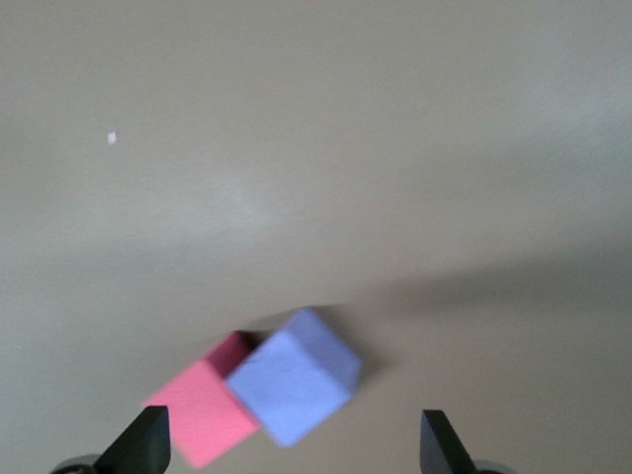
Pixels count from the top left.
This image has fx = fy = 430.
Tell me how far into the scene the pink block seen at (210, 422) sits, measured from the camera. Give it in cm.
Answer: 28.8
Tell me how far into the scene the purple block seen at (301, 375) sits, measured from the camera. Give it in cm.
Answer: 27.0
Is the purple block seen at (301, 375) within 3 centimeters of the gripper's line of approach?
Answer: yes
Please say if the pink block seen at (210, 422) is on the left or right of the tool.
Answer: left
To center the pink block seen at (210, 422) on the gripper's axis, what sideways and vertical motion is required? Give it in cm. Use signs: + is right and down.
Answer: [-6.6, 5.2]
